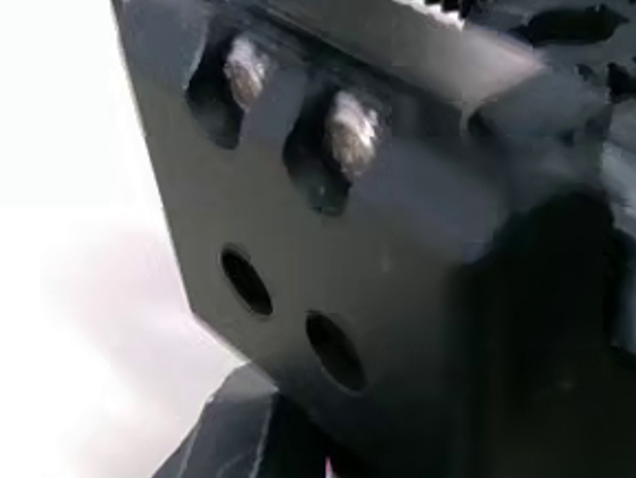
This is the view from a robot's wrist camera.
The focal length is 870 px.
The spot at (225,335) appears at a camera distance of eight centimetres.
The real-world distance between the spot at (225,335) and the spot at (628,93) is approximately four centimetres.
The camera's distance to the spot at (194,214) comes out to seven centimetres.
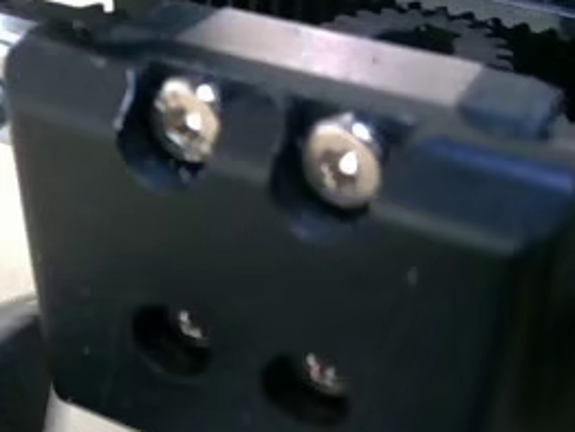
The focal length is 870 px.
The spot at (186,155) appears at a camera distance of six centimetres.
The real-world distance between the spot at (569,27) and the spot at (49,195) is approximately five centimetres.
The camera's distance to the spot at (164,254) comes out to six centimetres.
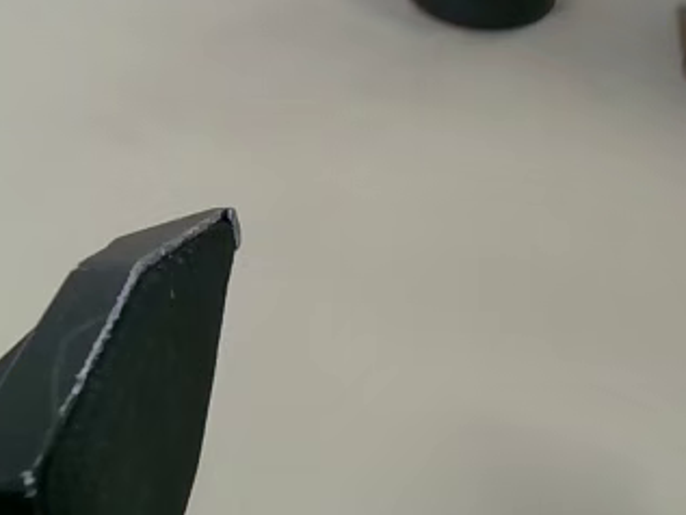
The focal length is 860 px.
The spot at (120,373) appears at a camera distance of seven centimetres.
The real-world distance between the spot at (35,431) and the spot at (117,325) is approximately one centimetre.
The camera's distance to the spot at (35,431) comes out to seven centimetres.
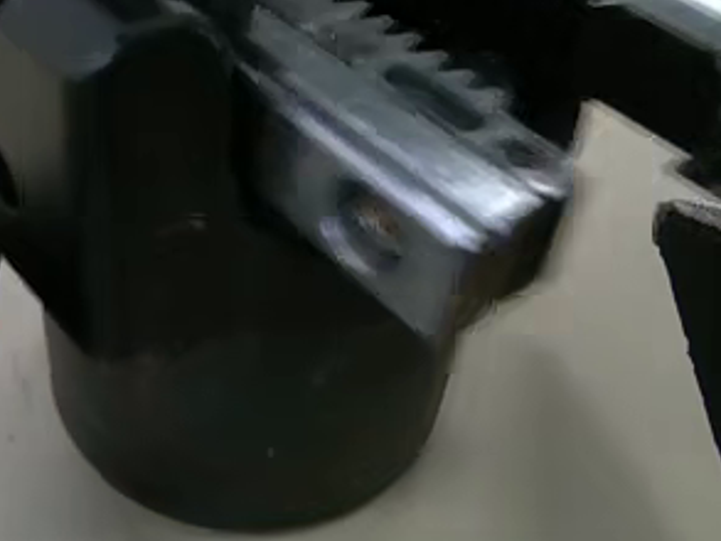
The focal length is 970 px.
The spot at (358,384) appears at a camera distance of ten centimetres.
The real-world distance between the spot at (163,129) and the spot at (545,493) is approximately seven centimetres.
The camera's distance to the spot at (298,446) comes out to ten centimetres.
